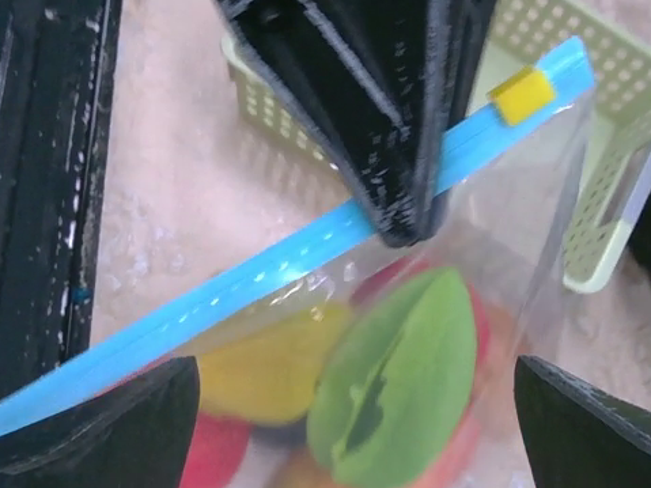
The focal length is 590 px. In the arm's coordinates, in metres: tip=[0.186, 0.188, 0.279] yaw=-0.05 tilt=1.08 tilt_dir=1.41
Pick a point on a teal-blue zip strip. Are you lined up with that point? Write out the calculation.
Teal-blue zip strip: pixel (480, 137)
Going straight down, the gripper lands at: (276, 403)
Error right in the image ≈ 0.030 m
Error up in the image ≈ 0.058 m
Image right, in the arm's axes = (cos(yaw), sin(yaw)) = (cos(-0.05), sin(-0.05)) = (0.999, -0.050)
Image up, in the arm's axes = (-sin(yaw), cos(yaw)) = (0.050, 0.999)
Move = error right × image right + error up × image up = 0.030 × (0.999, -0.050) + 0.058 × (0.050, 0.999) = (0.033, 0.056) m
New position = tip + move = (0.186, 0.188) + (0.033, 0.056) = (0.219, 0.244) m
Length of the move = √(0.033² + 0.056²) = 0.065 m
Lined up (within 0.02 m)? 0.065 ≥ 0.02, so no
